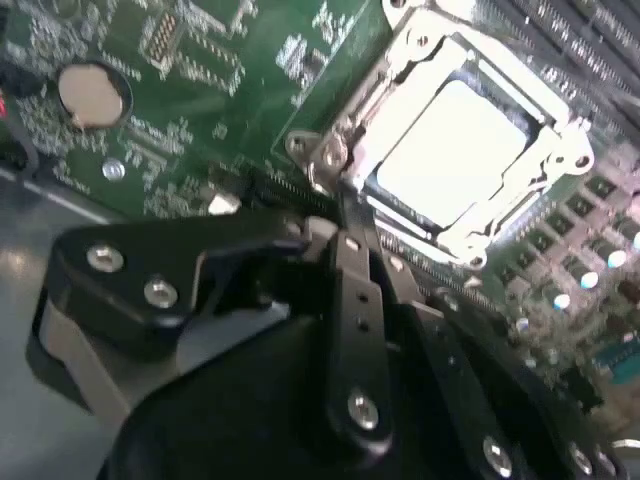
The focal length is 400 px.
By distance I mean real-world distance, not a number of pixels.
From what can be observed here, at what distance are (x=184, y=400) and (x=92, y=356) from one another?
2.0 cm

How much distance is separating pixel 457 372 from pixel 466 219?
9.0 centimetres

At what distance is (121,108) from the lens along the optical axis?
0.433 feet

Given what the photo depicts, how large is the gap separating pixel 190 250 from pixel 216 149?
72 mm

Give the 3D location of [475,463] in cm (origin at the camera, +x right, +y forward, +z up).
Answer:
(2.5, 6.1, -3.5)

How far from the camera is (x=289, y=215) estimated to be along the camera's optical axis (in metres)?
0.118

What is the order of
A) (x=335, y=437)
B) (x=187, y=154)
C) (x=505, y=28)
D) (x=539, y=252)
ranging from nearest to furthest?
1. (x=335, y=437)
2. (x=505, y=28)
3. (x=187, y=154)
4. (x=539, y=252)

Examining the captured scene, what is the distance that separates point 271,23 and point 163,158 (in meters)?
0.062

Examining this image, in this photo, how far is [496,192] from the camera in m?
0.152

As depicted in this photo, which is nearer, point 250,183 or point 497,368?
point 497,368

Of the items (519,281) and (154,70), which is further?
(519,281)

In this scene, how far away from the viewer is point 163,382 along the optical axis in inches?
2.63

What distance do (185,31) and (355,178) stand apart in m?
0.075

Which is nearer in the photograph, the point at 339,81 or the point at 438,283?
the point at 339,81

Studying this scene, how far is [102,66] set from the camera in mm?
127

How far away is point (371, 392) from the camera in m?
0.067

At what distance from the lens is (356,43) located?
0.424ft

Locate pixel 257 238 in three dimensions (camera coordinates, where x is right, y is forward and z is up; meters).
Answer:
(-0.015, 0.100, 0.000)

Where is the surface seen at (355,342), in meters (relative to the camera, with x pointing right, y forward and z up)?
(0.007, 0.077, -0.020)

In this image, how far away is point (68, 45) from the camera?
0.127 m

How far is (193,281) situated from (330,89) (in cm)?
8.9

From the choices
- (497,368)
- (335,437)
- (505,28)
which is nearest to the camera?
(335,437)

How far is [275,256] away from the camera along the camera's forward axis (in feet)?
0.347
